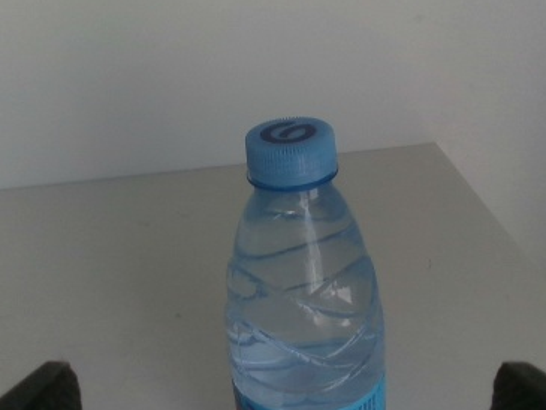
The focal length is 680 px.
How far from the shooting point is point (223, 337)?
402 millimetres

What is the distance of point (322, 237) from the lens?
0.24 meters

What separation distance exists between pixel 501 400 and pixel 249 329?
0.15 m

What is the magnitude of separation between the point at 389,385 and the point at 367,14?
0.34 m

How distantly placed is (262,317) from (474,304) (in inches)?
8.47

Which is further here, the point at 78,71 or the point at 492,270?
the point at 78,71

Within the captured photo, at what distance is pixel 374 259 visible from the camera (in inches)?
18.54

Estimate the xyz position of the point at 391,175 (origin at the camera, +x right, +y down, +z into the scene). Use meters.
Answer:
(0.102, -0.025, 0.588)

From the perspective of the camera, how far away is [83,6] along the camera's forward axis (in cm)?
54.4

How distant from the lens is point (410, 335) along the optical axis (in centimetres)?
39.5

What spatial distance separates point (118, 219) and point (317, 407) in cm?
32.4

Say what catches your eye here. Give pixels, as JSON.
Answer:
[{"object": "water bottle", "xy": [307, 325]}]

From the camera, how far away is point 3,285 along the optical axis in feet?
1.52

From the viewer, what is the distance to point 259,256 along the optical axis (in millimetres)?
244

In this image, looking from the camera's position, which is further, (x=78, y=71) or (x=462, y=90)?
(x=462, y=90)

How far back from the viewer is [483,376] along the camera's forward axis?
0.36m

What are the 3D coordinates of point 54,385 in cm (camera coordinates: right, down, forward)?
(-3.3, 2.8, 10.2)

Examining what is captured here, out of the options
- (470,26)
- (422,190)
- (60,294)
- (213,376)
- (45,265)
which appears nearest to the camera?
(213,376)
